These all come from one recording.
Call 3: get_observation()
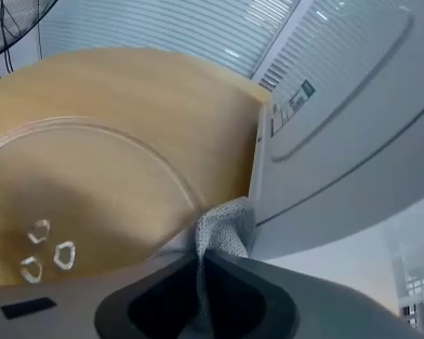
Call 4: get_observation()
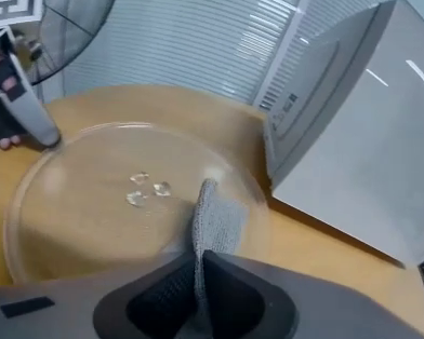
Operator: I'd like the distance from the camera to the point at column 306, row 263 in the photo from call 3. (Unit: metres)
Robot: The depth at the point at column 306, row 263 in the photo from call 3 is 0.076 metres.
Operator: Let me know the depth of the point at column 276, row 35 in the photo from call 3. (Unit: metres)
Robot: The camera sees the point at column 276, row 35 in the photo from call 3 at a depth of 0.445 metres.
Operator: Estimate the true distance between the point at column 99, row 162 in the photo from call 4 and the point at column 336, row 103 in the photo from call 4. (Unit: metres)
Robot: Measured in 3D, the distance from the point at column 99, row 162 in the photo from call 4 to the point at column 336, row 103 in the photo from call 4 is 0.238 metres.
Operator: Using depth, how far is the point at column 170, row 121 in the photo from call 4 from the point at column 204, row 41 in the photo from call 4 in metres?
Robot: The vector from the point at column 170, row 121 in the photo from call 4 to the point at column 204, row 41 in the photo from call 4 has a length of 0.535 metres.
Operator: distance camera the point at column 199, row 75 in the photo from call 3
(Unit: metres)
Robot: Along the camera's viewing axis, the point at column 199, row 75 in the photo from call 3 is 0.341 metres out.
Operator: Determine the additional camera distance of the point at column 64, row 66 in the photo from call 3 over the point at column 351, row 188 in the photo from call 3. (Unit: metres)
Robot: Subtracting the depth of the point at column 351, row 188 in the photo from call 3 from that of the point at column 64, row 66 in the photo from call 3 gives 0.123 metres.
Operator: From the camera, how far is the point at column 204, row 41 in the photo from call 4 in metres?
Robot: From where the picture was taken, the point at column 204, row 41 in the photo from call 4 is about 0.581 metres away.
